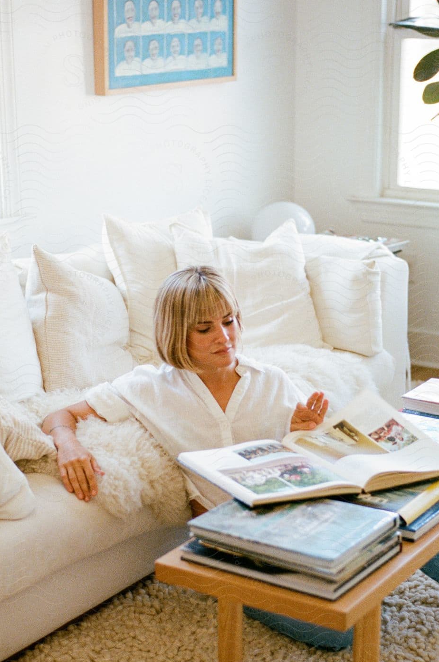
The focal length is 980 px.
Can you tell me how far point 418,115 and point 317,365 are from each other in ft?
5.27

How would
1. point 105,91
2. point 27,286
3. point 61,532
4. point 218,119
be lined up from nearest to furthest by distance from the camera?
point 61,532 → point 27,286 → point 105,91 → point 218,119

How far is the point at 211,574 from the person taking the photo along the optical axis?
61.5 inches

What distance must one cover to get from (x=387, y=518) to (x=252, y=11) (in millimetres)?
2658

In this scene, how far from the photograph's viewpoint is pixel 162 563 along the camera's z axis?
1606mm

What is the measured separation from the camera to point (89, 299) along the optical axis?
2660mm

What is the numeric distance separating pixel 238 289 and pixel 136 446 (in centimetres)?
102

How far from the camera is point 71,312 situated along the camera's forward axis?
260 centimetres

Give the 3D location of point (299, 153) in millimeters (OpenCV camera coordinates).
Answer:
(338, -748, 4156)

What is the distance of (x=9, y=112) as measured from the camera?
280cm

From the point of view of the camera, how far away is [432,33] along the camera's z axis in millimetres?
3376

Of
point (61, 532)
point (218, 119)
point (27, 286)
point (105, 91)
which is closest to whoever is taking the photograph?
point (61, 532)

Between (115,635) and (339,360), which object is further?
(339,360)

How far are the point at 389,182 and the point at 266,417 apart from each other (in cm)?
220

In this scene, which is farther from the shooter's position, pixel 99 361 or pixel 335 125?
pixel 335 125

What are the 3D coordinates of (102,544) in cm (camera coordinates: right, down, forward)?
(-25, 45, 205)

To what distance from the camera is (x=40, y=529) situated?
6.30 feet

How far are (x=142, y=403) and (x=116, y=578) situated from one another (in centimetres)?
40

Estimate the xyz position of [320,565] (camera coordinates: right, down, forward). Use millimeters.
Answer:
(152, 351, 1454)

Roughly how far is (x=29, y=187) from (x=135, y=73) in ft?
1.91

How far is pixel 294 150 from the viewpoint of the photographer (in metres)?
4.16

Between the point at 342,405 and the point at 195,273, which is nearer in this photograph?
the point at 195,273

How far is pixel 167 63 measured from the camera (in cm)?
334
